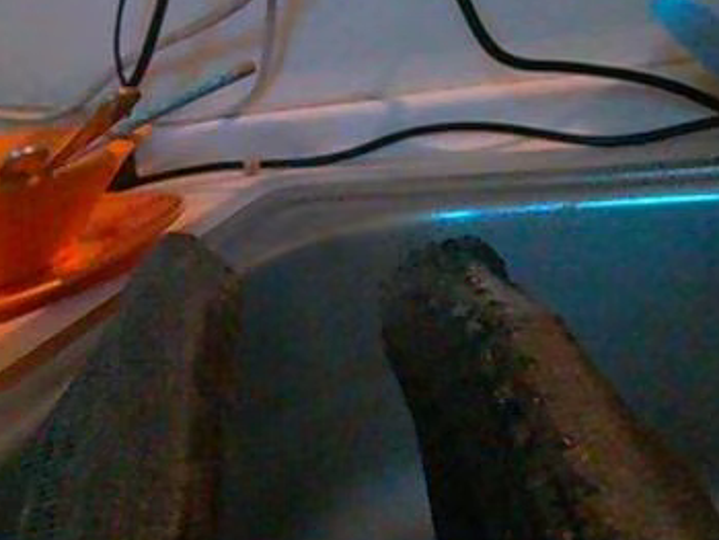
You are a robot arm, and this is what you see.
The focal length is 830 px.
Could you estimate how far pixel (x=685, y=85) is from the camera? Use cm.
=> Approx. 43.9 cm
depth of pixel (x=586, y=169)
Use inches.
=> Approx. 17.0 in
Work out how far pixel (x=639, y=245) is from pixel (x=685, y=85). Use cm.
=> Approx. 9.6 cm
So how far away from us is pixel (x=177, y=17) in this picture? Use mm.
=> Approx. 533 mm
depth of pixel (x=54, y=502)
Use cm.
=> Approx. 5.9 cm
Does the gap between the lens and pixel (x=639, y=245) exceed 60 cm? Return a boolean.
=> False
